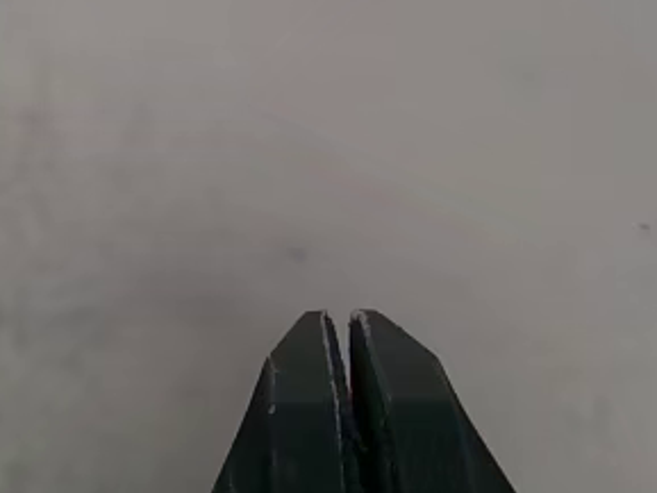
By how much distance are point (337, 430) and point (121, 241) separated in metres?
0.078

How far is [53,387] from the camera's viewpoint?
0.127m

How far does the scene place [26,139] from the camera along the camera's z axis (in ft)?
0.494

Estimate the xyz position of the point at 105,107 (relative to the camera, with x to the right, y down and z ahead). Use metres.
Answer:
(-0.040, -0.025, 0.160)

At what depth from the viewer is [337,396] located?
0.268ft

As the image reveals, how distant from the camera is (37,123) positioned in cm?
15.3

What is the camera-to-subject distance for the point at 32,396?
4.93 inches

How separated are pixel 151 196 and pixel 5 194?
0.024m

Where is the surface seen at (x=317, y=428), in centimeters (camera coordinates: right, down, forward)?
(-0.1, 1.5, 7.6)

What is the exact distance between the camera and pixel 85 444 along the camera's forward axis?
4.86 inches

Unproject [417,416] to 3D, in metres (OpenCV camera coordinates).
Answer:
(0.007, 0.014, 0.076)

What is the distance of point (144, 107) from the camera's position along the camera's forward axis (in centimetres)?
16.2

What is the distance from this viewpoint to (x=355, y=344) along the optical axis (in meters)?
0.090

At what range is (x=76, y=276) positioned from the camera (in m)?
0.139

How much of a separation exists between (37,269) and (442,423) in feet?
0.272
